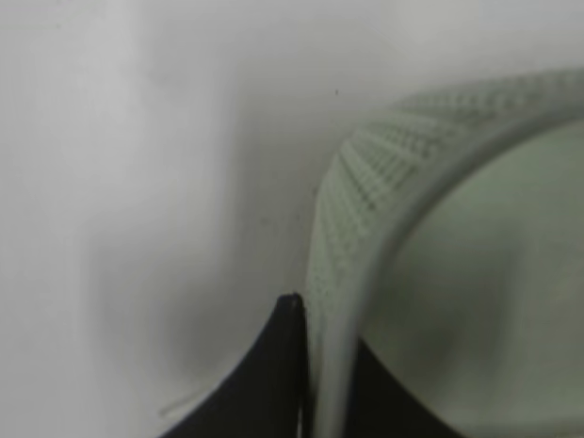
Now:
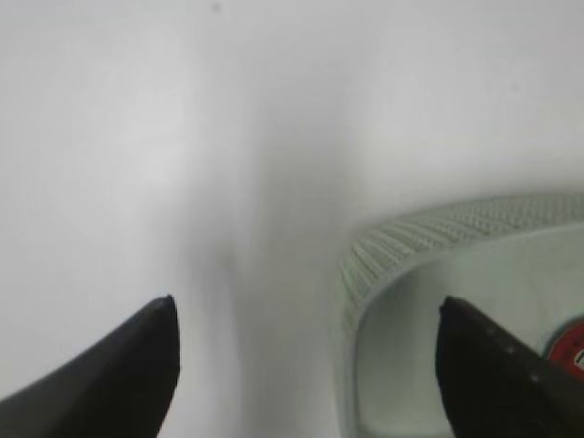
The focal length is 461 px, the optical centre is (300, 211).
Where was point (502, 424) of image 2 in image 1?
on the gripper
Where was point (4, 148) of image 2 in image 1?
out of view
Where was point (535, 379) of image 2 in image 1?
on the gripper
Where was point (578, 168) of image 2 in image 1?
out of view
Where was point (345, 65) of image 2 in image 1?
out of view
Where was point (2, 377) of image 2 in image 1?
out of view
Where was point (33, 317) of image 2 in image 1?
out of view
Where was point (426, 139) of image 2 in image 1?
out of view
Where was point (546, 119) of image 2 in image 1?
out of view
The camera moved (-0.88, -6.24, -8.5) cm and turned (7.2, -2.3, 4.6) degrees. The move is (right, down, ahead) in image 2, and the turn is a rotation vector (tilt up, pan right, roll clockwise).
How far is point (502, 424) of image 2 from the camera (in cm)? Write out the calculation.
Same point in image 1: it moves with the camera, so can't triangulate
Estimated depth ≈ 8.6 cm
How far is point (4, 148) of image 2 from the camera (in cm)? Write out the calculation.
Same point in image 1: out of view, so can't triangulate
Estimated depth ≈ 21.1 cm
